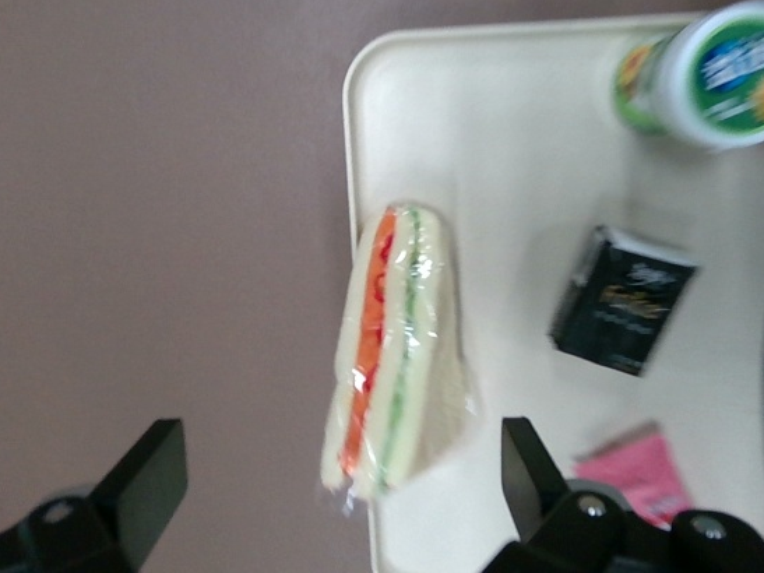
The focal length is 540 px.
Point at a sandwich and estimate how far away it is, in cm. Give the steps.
Position in the image: (391, 350)
Edge pixels: (391, 490), (431, 208)
Size in pixels = √((431 - 391)² + (490 - 208)²) = 285 px
Physical size ≈ 15.8 cm
Distance from the camera = focal length × physical size / size in pixels = 540 × 15.8 / 285 = 29.9 cm
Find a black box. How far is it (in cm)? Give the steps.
Position in the image: (625, 296)
Edge pixels: (592, 361), (648, 243)
Size in pixels = √((648 - 592)² + (361 - 243)²) = 131 px
Physical size ≈ 7.2 cm
Distance from the camera = focal length × physical size / size in pixels = 540 × 7.2 / 131 = 29.7 cm
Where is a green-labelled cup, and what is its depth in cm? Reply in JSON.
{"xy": [717, 70], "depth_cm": 20.8}
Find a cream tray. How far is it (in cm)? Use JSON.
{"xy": [488, 168], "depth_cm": 30.7}
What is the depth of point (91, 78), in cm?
31.5
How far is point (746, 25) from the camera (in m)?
0.20
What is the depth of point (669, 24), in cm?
27.6
